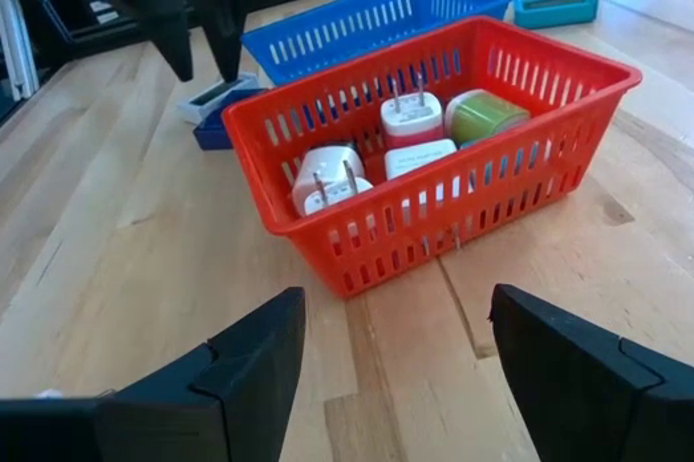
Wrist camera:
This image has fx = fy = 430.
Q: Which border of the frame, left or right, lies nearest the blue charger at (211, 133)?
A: left
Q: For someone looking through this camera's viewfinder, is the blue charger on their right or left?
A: left
